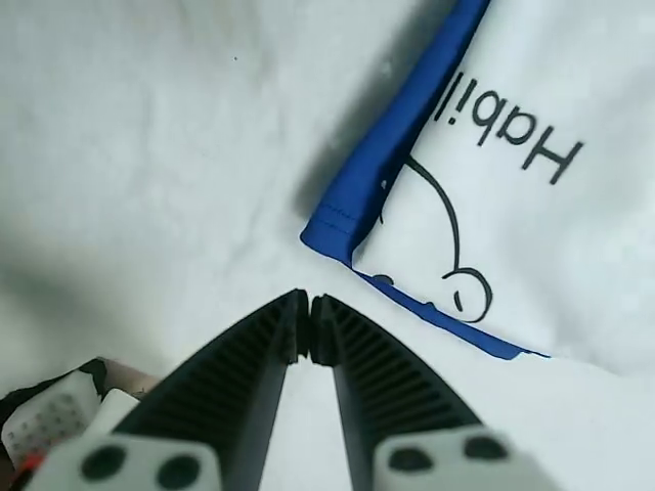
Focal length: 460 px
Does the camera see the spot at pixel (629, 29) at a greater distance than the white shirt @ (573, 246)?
no
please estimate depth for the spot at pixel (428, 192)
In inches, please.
7.2
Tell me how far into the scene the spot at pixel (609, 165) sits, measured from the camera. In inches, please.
7.0
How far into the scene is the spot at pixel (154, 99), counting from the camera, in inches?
7.7
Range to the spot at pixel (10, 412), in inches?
10.0
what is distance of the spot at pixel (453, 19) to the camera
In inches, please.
6.5
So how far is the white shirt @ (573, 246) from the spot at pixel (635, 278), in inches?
1.2
